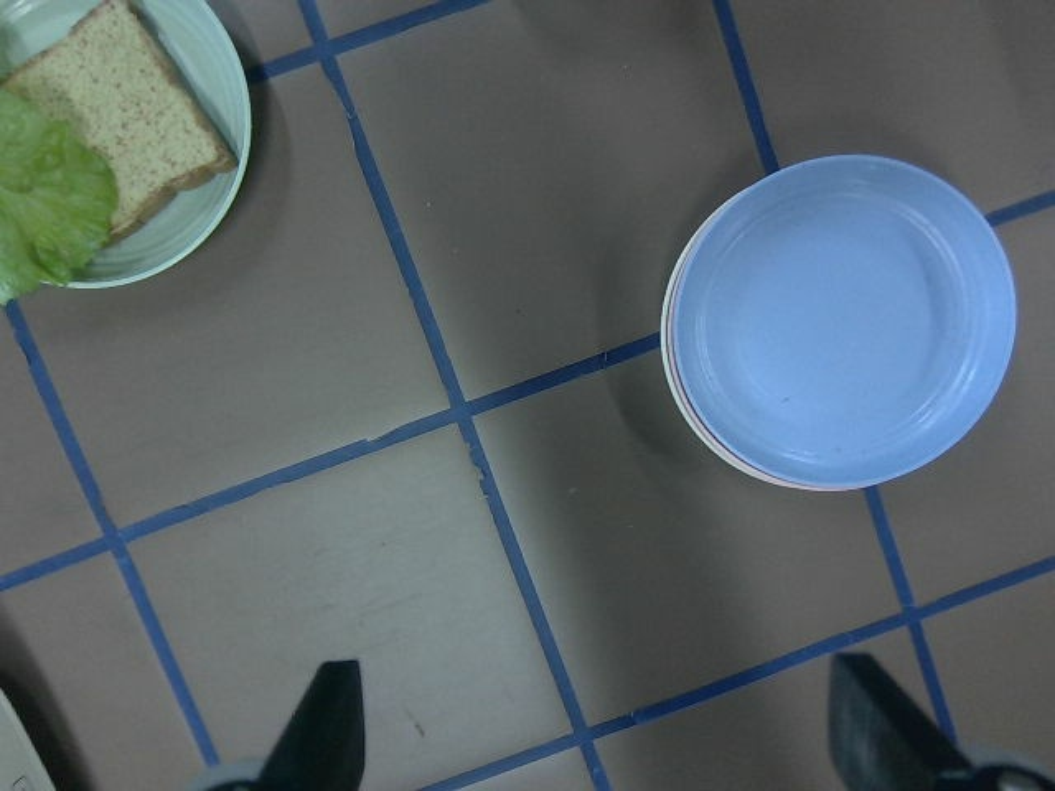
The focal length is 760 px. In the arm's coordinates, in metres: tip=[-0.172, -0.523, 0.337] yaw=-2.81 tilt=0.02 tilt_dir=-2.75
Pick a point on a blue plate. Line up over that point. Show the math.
Blue plate: at (844, 297)
Spot straight below the gripper: (541, 430)
Gap right in the image ≈ 0.196 m
Gap up in the image ≈ 0.086 m
Image right, in the arm's axes = (cos(yaw), sin(yaw)) = (cos(-2.81), sin(-2.81)) = (-0.946, -0.326)
Image up, in the arm's axes = (-sin(yaw), cos(yaw)) = (0.326, -0.946)
Move = gap right * image right + gap up * image up = 0.196 * (-0.946, -0.326) + 0.086 * (0.326, -0.946) = (-0.157, -0.145) m
New position = tip + move = (-0.172, -0.523) + (-0.157, -0.145) = (-0.329, -0.668) m
Length of the move = sqrt((-0.157)^2 + (-0.145)^2) = 0.214 m
Already lined up (within 0.02 m)? 0.214 >= 0.02, so no
